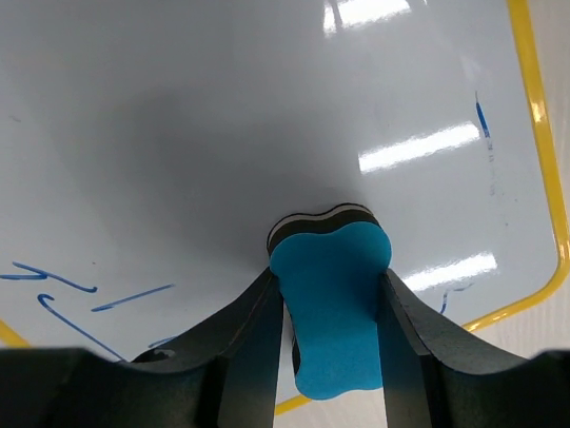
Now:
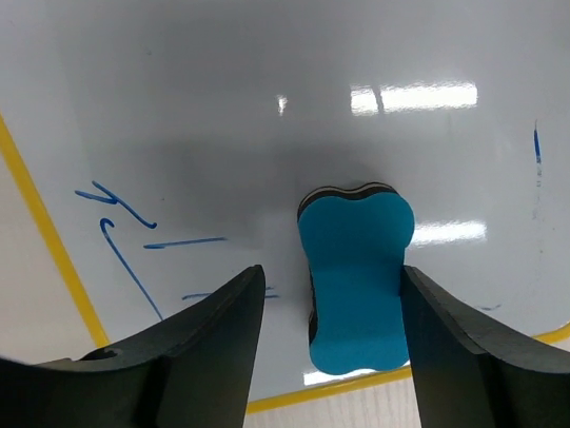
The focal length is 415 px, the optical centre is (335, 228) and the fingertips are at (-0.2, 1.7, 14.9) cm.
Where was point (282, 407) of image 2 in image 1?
[289, 411]
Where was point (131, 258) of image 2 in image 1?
[82, 324]
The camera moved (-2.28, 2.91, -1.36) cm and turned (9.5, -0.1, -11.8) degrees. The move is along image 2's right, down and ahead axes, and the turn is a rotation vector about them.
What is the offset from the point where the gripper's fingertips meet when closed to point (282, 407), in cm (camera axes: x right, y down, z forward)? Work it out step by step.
Same point in image 1: (289, 411)
Lens distortion: small
Without the rotation = (289, 411) rotated by (-9.5, 0.1, 11.8) degrees = (238, 485)
Parallax in y = 485 - 407 = 78 px
Pixels from centre = 485 - 228 = 257 px
Depth = (focal length × move down - pixels from centre × move ahead) / parallax = (415 × 2.91 - 257 × (-1.36)) / 78 = (1207.65 - (-349.52)) / 78 = 1557.17 / 78 = 20.0 cm
Right of the camera = (x - centre x) × depth / focal length = (282 - 335) × 20.0 / 415 = -2.6 cm
Down from the camera = (y - centre y) × depth / focal length = (407 - 228) × 20.0 / 415 = 8.6 cm
From the fingertips = (right, down, depth) - fingertips = (-2.6, 8.6, 20.0) - (-0.2, 1.7, 14.9) = (-2.4, 6.9, 5.1) cm
Is that point where the fingertips would close? no
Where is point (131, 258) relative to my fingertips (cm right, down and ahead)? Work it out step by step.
Same point in image 1: (82, 324)
Lens distortion: small
Without the rotation = (82, 324) rotated by (-9.5, 0.1, 11.8) degrees = (50, 342)
Parallax in y = 342 - 258 = 84 px
Pixels from centre = 342 - 228 = 114 px
Depth = (focal length × move down - pixels from centre × move ahead) / parallax = (415 × 2.91 - 114 × (-1.36)) / 84 = (1207.65 - (-155.04)) / 84 = 1362.69 / 84 = 16.2 cm
Right of the camera = (x - centre x) × depth / focal length = (131 - 335) × 16.2 / 415 = -8.0 cm
Down from the camera = (y - centre y) × depth / focal length = (258 - 228) × 16.2 / 415 = 1.2 cm
From the fingertips = (right, down, depth) - fingertips = (-8.0, 1.2, 16.2) - (-0.2, 1.7, 14.9) = (-7.8, -0.5, 1.3) cm
Is that point where the fingertips would close? no
